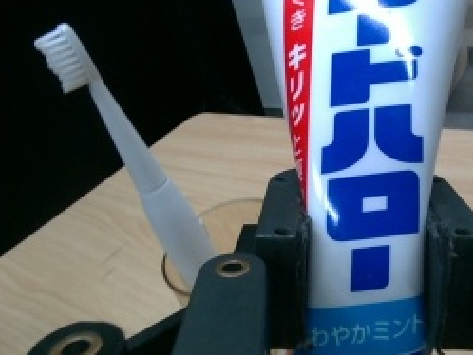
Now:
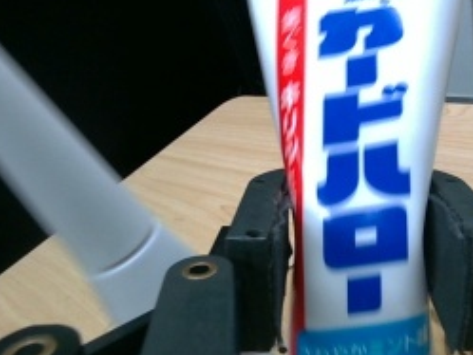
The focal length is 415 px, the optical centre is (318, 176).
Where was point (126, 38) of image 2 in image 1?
[98, 56]
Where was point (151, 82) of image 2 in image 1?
[121, 96]
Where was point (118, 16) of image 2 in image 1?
[92, 35]
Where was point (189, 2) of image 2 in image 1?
[158, 23]
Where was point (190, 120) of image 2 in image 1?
[158, 131]
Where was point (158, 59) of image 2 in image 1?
[128, 75]
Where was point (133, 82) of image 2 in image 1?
hidden
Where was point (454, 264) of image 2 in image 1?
on the gripper
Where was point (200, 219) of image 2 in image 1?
hidden
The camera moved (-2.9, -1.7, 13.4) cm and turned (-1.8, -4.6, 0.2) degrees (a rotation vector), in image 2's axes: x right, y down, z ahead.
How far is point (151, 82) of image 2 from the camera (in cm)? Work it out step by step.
Match in image 1: (121, 96)
Lens distortion: small
Without the rotation = (121, 96) rotated by (1.8, 4.6, -0.2) degrees = (159, 86)
Disparity in x = 159 − 151 = 8 px, too small to triangulate
Depth ≈ 124.0 cm
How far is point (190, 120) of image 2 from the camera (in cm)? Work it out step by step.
Match in image 1: (158, 131)
Lens distortion: small
Without the rotation = (158, 131) rotated by (1.8, 4.6, -0.2) degrees = (195, 120)
Disparity in x = 195 − 190 = 5 px, too small to triangulate
Depth ≈ 137.4 cm
